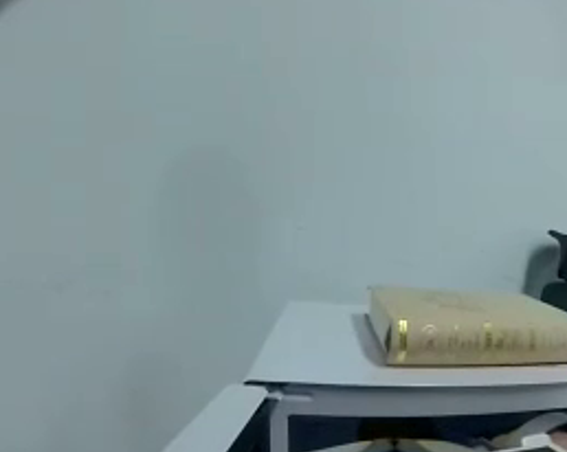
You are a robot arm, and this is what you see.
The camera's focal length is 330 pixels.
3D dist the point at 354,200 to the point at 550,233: 63 cm.
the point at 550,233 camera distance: 80 cm.
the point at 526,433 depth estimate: 16 cm.
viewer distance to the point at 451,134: 87 cm.
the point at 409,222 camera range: 86 cm.
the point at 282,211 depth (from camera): 85 cm.
